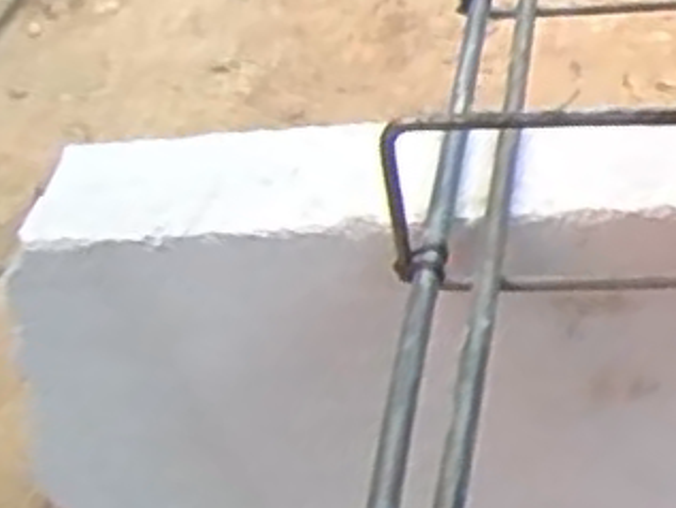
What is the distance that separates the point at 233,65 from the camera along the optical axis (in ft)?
3.40

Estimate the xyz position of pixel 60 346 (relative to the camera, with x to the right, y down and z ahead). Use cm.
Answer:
(-10.4, 3.5, 47.4)

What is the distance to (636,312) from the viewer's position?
43.5 cm

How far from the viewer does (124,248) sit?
0.44m

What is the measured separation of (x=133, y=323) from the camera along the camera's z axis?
0.46 metres

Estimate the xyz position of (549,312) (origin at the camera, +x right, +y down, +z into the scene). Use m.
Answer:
(0.073, 0.020, 0.436)

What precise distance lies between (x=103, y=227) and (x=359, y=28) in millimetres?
637

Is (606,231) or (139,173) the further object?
(139,173)

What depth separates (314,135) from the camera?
18.71 inches

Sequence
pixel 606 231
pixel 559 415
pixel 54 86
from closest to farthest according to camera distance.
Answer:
pixel 606 231 < pixel 559 415 < pixel 54 86

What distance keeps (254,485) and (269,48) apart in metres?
0.60

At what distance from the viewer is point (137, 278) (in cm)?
44.6

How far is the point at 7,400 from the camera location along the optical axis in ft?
2.34

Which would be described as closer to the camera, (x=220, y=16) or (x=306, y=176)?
(x=306, y=176)

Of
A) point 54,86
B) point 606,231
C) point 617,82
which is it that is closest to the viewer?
point 606,231

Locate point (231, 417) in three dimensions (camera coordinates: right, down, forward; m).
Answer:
(-0.041, 0.063, 0.487)

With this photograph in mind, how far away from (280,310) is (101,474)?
11.8 cm

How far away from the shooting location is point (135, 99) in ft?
3.33

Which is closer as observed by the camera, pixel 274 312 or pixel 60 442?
pixel 274 312

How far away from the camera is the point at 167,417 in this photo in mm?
489

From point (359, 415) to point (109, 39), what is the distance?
0.68 meters

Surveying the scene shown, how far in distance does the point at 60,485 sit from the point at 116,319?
9.7 centimetres

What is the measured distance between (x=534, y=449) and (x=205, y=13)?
718mm
